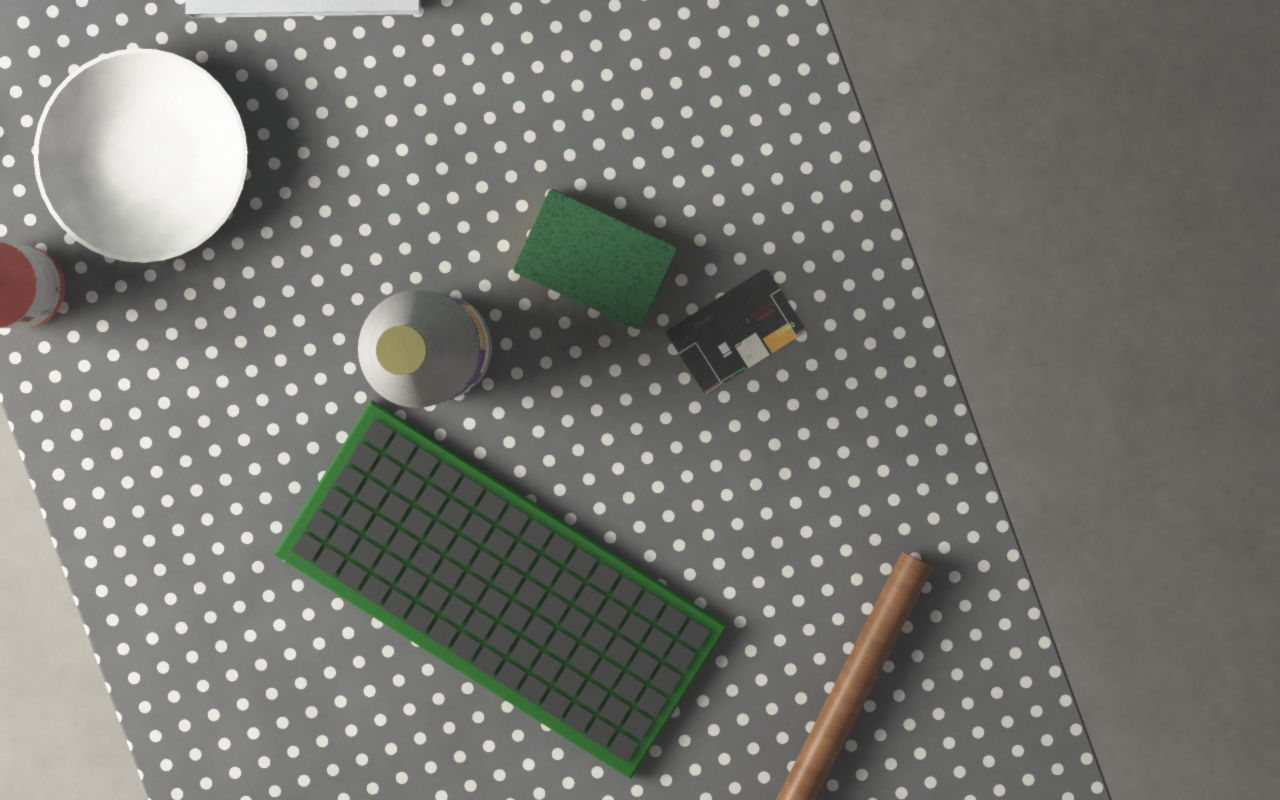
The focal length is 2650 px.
<question>Which measures more along its longest side: the sponge or the keyboard?</question>
<answer>That would be the keyboard.</answer>
<question>How wide does the hand have to open to take the card?</question>
<answer>0.05 metres or so.</answer>
<question>Set the gripper width for the keyboard: how wide is it?</question>
<answer>It's about 0.13 metres across.</answer>
<question>0.4 metres wide hole, the bowl pass or not</question>
<answer>yes</answer>
<question>how long is the thing, the card</question>
<answer>Best guess, 0.08 metres.</answer>
<question>I'm about to grab the sponge. How wide is it?</question>
<answer>Looks like 0.06 metres.</answer>
